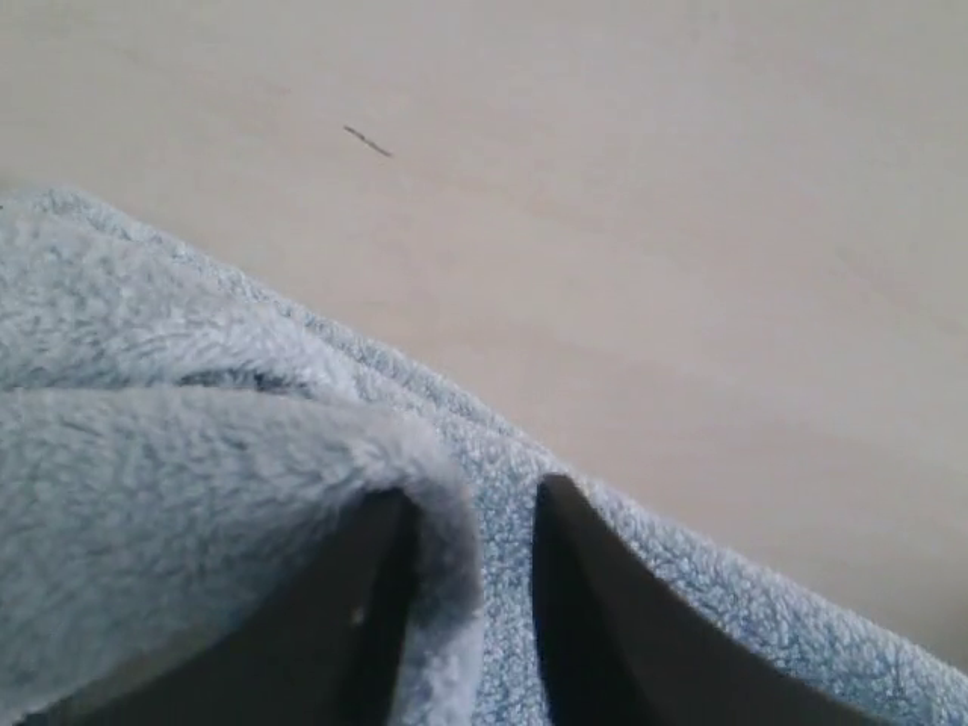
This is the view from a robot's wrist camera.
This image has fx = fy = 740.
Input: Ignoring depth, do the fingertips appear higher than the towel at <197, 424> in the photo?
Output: no
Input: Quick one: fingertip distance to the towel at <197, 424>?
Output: 1.9 inches
